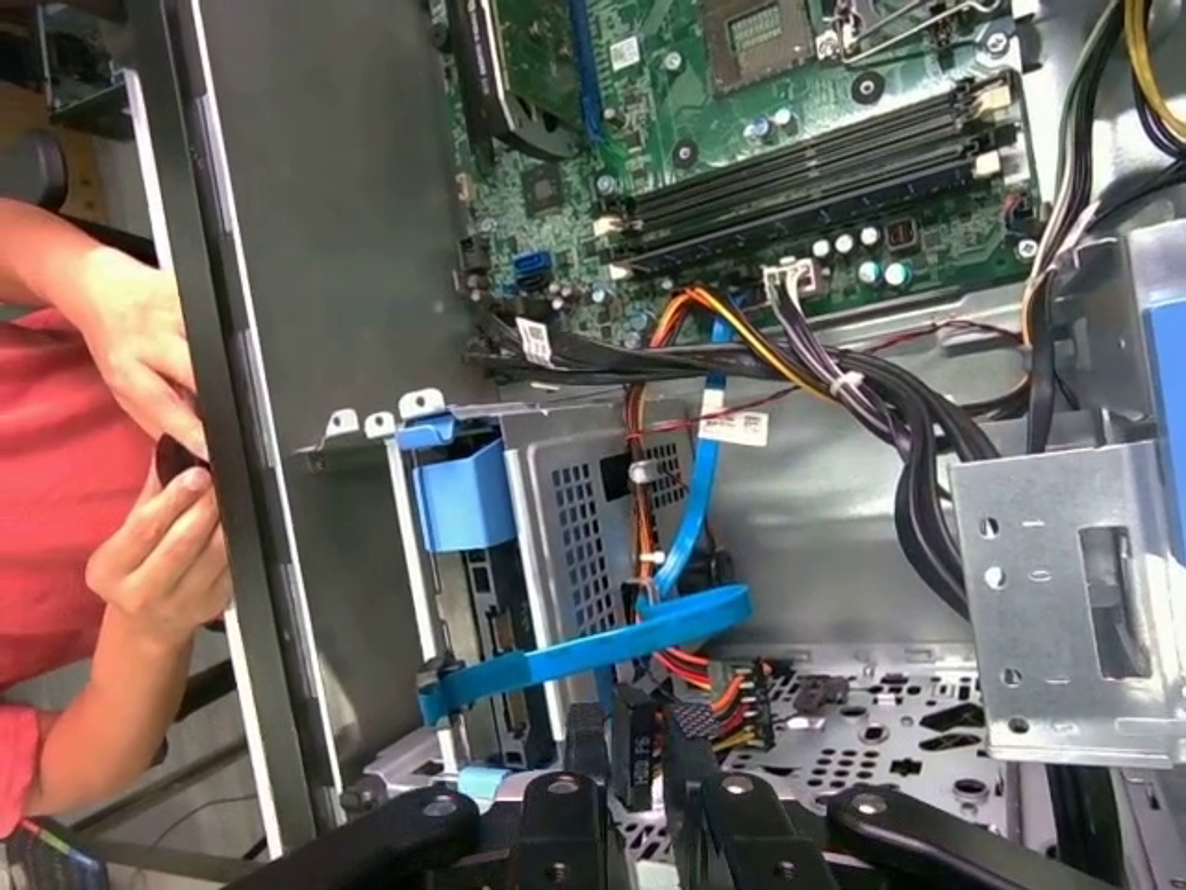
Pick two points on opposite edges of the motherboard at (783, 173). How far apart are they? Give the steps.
True span ≈ 25.3 cm
Edge pixels: (456, 173), (1029, 173)
Span in the image = 1029 - 456 = 573 px
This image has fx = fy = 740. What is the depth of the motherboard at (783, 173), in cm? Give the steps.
Distance from the camera = focal length * true span / span in the image = 740 * 25.3 / 573 = 32.7 cm
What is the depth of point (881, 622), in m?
0.314
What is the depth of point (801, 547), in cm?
32.7
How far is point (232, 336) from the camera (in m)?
0.237
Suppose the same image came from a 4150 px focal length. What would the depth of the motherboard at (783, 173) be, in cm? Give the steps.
Distance from the camera = focal length * true span / span in the image = 4150 * 25.3 / 573 = 183.2 cm
